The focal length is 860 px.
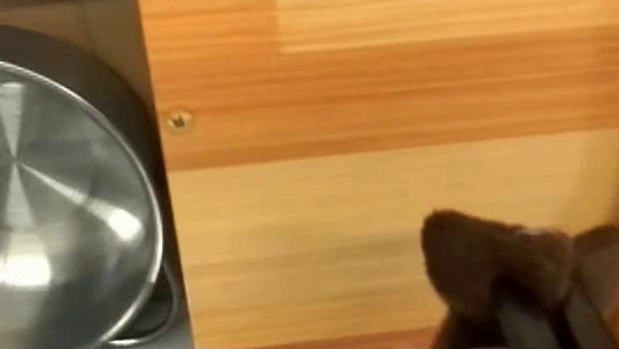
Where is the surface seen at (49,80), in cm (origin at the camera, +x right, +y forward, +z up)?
(-8.1, 28.6, 2.9)

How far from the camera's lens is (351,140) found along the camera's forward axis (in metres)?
0.250

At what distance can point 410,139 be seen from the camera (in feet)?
0.823

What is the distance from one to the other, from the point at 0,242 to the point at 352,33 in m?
0.163

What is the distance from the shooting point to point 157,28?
0.786 feet

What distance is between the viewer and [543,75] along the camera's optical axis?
9.73 inches

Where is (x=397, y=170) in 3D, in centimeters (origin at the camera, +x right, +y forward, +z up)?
(2.6, 25.4, 0.1)

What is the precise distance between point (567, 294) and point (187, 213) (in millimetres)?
135

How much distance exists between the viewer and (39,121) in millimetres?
314

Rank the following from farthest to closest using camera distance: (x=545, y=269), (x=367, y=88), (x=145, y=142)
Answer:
(x=145, y=142)
(x=367, y=88)
(x=545, y=269)

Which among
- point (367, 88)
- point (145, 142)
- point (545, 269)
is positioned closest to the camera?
point (545, 269)

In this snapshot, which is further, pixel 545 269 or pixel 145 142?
pixel 145 142

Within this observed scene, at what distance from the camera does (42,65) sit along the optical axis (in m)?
0.294

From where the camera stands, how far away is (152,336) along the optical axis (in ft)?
1.074

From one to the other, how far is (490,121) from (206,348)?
0.110m

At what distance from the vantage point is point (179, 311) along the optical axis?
0.334m

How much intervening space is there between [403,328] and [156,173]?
9.9 centimetres

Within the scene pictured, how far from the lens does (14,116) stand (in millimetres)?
314

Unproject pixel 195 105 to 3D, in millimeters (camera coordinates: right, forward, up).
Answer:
(-31, 246, 19)

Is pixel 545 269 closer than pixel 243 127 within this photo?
Yes

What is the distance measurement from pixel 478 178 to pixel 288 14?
0.073m

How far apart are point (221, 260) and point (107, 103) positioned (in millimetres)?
73

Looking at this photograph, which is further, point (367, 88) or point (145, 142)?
point (145, 142)
